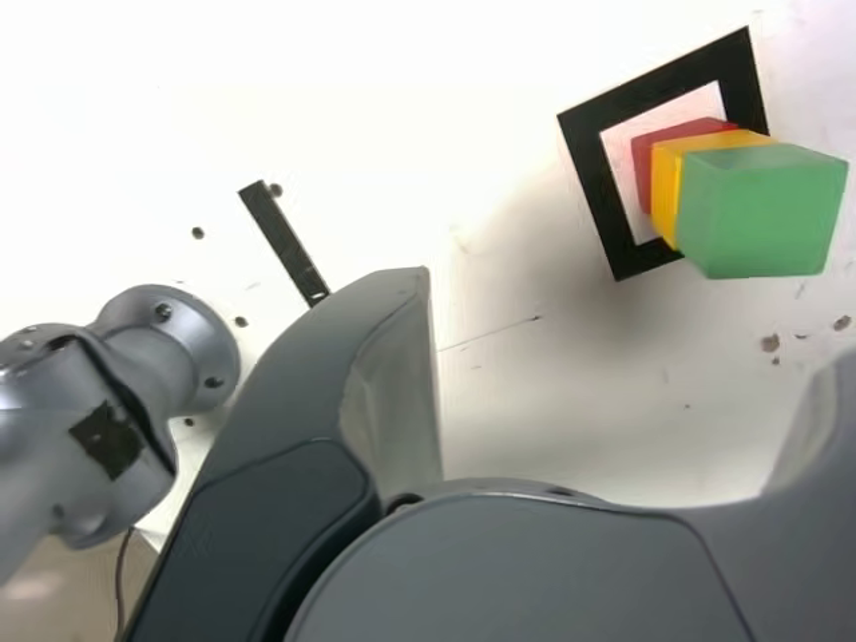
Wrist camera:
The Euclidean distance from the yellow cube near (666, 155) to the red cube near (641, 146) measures 5 cm.
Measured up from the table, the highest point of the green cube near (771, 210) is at 12 cm.
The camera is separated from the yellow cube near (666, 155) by 23 cm.
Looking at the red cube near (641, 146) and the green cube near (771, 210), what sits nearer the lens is the green cube.
